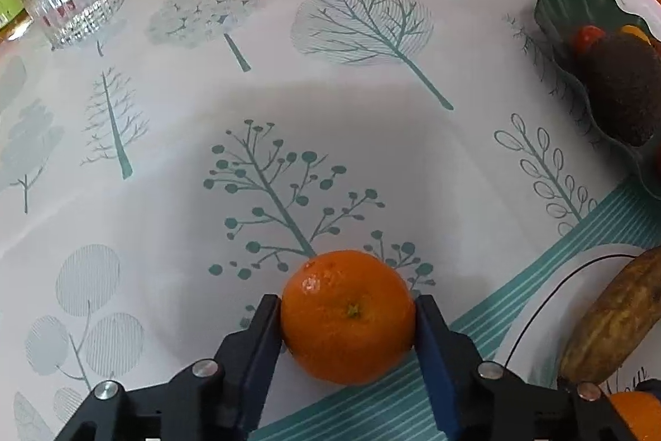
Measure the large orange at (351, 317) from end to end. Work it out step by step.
Actual size ~ 4.3 cm
Edge pixels: (281, 317), (414, 317)
Size in pixels = 414 - 281 = 133 px
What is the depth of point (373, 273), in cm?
10.7
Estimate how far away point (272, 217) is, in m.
0.145
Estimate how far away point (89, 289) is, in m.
0.128
